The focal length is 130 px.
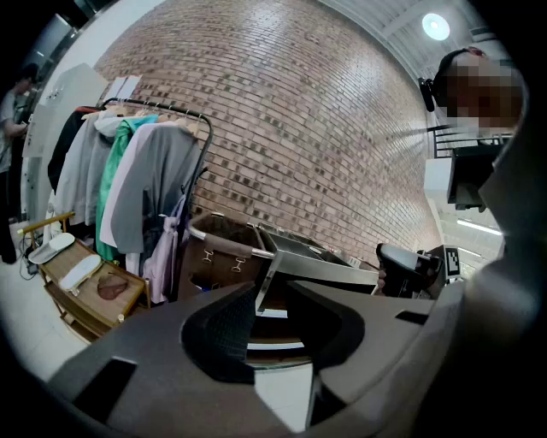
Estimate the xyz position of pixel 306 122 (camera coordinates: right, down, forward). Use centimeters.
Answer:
(28.2, -73.8, 87.8)

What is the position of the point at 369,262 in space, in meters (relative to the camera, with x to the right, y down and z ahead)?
(1.243, 0.592, 1.337)

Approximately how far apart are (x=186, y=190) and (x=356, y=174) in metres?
1.382

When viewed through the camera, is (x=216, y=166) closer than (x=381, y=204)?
Yes

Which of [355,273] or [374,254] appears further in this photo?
[374,254]

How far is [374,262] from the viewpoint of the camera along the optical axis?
4.508 ft

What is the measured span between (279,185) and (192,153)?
0.596 m

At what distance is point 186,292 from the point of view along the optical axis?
1.316 feet

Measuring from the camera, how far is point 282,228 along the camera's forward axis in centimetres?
98.0

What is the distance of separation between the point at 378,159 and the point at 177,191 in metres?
1.824

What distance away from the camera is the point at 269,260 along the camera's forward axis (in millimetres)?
431

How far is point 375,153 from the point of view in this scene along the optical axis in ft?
3.555

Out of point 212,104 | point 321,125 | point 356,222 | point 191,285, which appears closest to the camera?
point 191,285

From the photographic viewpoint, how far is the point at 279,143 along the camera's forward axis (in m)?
0.865

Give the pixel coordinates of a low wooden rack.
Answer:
(128, 294)

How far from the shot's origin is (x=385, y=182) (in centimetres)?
118.3

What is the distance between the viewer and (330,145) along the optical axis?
953 millimetres

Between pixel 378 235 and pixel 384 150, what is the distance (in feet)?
3.346
